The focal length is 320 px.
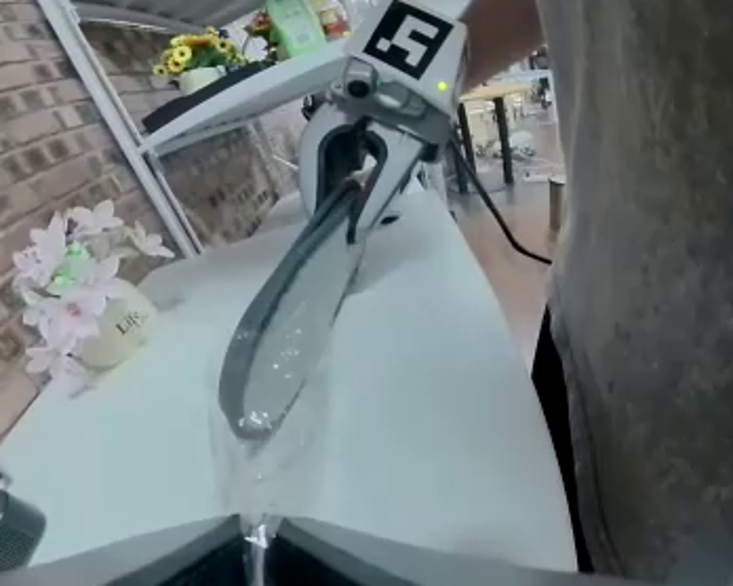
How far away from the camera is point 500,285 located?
1.587m

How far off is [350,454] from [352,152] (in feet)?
0.879

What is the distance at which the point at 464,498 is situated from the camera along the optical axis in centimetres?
14.4

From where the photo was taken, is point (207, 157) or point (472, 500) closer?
point (472, 500)

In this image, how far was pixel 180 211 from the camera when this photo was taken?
0.679 meters

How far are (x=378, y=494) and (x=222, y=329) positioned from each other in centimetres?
25.1

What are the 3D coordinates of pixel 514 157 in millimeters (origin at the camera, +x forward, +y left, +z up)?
(3170, -1477, 1319)

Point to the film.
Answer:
(249, 483)

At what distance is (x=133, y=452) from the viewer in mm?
190

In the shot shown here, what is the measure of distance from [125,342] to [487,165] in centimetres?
354.6

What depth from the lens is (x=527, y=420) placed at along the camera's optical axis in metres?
0.177

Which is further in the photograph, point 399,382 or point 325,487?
point 399,382

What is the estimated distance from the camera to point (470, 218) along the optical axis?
2298 mm

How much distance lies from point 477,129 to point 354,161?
3755 millimetres

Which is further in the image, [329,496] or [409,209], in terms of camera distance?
[409,209]

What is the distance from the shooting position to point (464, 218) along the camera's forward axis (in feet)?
7.602

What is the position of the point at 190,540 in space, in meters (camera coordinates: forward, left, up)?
(0.061, 0.044, -0.069)

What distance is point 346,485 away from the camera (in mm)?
158
